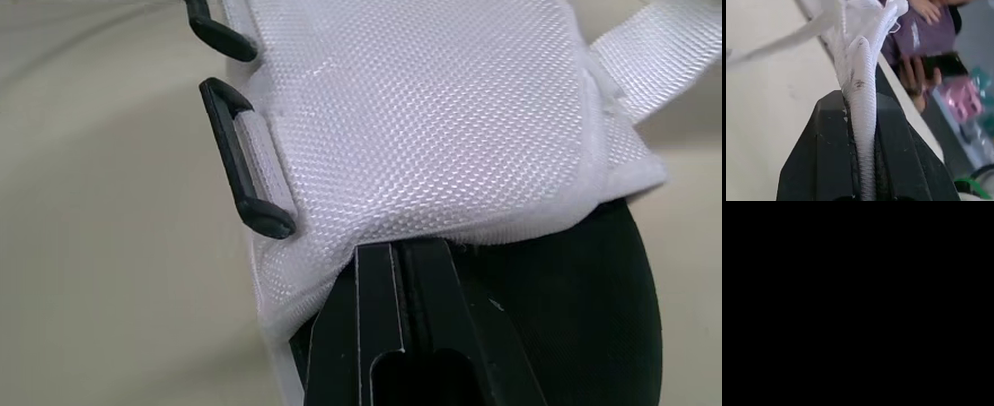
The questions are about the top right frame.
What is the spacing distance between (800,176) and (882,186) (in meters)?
0.016

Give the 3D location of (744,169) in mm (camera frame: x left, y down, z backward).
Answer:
(63, 37, -174)

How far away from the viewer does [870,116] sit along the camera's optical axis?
0.237 ft

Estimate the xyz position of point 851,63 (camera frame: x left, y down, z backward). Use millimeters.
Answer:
(2, -8, -73)

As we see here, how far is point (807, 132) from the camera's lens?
0.235 feet

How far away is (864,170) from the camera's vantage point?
6.7cm

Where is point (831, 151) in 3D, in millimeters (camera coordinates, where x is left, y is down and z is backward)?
(6, 10, -66)

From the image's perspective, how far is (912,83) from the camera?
0.865 metres

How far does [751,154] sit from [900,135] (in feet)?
0.446

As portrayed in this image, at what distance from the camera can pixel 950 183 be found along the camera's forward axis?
0.067 m

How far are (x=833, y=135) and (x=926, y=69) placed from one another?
2.620 feet

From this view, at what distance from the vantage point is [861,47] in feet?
0.243

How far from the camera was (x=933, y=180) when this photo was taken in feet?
0.214

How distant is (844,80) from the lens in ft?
0.262

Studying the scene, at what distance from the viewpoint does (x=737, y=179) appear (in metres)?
0.166
